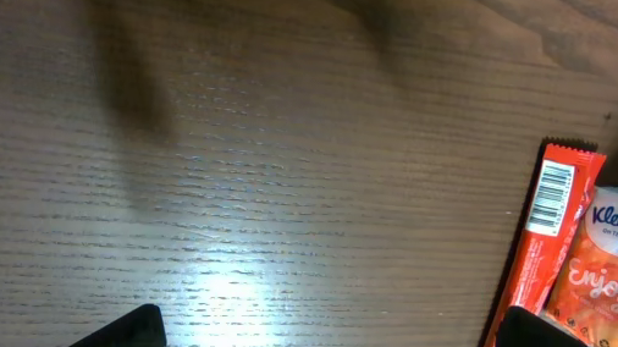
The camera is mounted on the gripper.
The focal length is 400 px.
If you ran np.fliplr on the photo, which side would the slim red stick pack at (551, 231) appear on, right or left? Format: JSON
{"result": "left"}
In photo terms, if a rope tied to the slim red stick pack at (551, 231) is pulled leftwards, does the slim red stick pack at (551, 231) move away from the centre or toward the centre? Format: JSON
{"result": "toward the centre"}
